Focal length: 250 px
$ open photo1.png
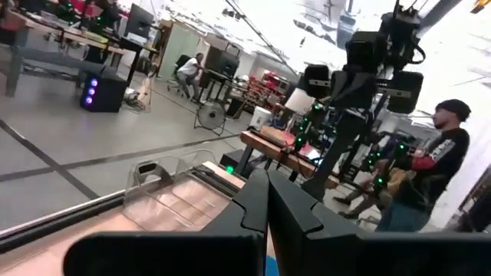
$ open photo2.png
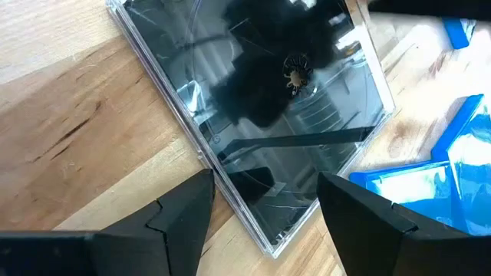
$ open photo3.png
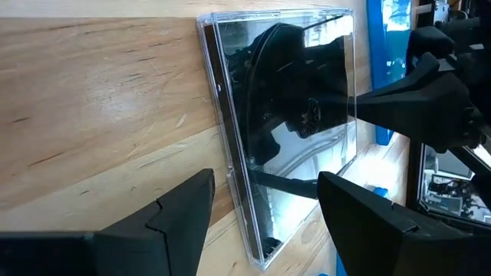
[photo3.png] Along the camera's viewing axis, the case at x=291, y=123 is 0.15 meters out.
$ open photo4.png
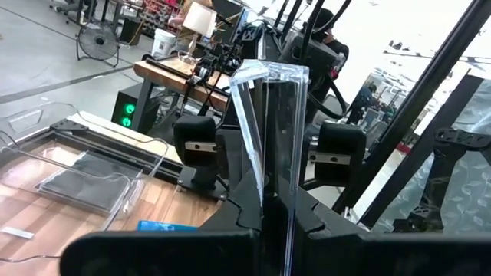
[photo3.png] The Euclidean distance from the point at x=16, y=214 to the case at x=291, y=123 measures 0.13 meters.
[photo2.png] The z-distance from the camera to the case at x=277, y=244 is 0.13 meters.
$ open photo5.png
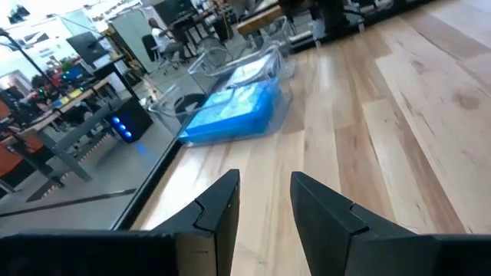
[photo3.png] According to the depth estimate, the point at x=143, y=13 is 0.09 meters from the camera.
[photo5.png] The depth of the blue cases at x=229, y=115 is 0.48 meters.
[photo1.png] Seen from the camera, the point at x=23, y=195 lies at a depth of 1.63 meters.
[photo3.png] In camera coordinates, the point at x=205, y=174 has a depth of 0.10 meters.
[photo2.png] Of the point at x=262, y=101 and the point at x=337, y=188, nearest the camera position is the point at x=337, y=188.
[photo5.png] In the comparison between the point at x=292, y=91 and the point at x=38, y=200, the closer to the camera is the point at x=292, y=91.
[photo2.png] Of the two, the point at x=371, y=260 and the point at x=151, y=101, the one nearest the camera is the point at x=371, y=260.
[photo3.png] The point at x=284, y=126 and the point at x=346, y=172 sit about 0.11 meters from each other.
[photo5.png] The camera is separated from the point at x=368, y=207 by 0.25 meters.
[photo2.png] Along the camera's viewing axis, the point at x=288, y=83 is 0.14 meters out.
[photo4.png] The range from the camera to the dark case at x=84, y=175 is 0.52 meters.
